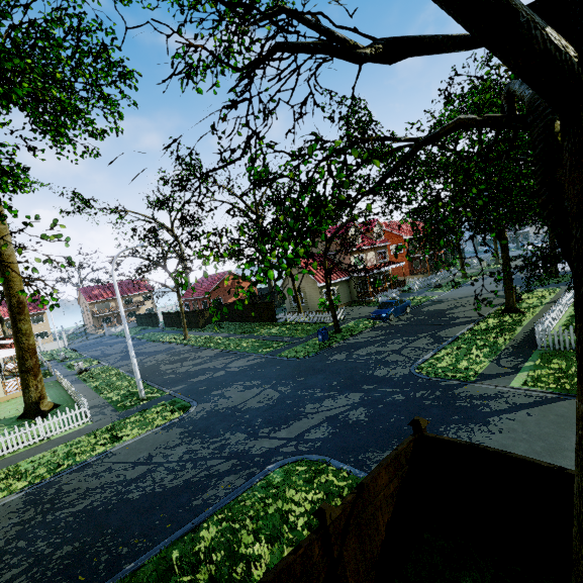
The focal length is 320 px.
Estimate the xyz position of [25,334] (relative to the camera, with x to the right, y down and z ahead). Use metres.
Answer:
(-15.13, 2.50, 18.03)

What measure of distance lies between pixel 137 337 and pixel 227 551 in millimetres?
44751

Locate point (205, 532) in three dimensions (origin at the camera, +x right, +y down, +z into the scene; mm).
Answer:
(-2075, 5825, 7653)

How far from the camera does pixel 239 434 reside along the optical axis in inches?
483

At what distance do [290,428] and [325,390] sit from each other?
11.2ft

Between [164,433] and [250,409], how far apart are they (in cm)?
373

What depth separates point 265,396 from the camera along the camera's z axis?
15.6 metres

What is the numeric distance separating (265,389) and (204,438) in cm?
453

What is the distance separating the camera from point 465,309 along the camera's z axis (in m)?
25.6

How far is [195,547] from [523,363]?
14.0 metres

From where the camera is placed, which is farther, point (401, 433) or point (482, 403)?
point (482, 403)

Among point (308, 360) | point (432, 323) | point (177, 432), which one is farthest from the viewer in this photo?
point (432, 323)

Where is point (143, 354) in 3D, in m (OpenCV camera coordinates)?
(-15.14, 6.47, 32.71)

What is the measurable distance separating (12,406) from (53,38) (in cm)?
2208

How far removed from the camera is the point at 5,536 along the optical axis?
29.3ft

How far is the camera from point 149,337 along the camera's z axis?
43964mm

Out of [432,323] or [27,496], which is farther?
[432,323]

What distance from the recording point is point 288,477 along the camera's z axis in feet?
30.2

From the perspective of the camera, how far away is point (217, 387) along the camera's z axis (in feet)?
59.7

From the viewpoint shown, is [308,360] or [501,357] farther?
[308,360]

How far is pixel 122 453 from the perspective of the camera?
12.5 m

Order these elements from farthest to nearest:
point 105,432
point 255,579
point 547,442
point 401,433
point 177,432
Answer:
point 105,432 > point 177,432 > point 401,433 > point 547,442 > point 255,579

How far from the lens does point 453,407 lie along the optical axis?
11.4 m
